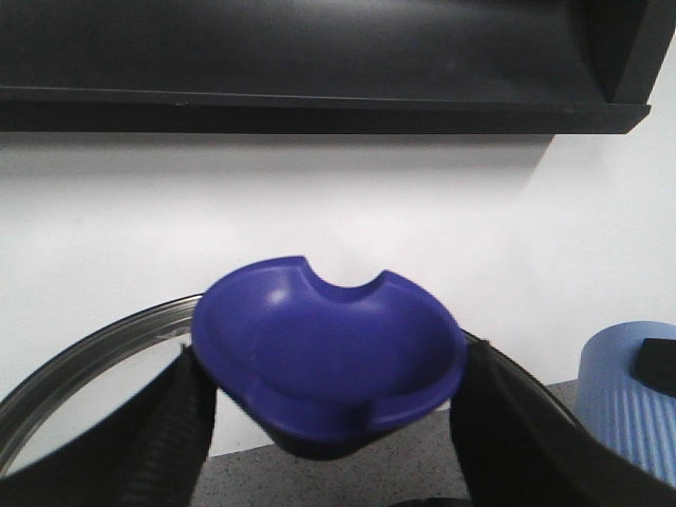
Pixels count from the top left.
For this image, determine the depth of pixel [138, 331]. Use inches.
6.7 in
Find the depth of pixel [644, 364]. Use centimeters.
21.4 cm
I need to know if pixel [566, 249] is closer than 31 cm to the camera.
No
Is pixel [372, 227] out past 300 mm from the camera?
Yes
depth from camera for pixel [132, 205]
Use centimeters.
33.6 cm
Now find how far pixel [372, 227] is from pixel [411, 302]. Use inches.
11.2 in
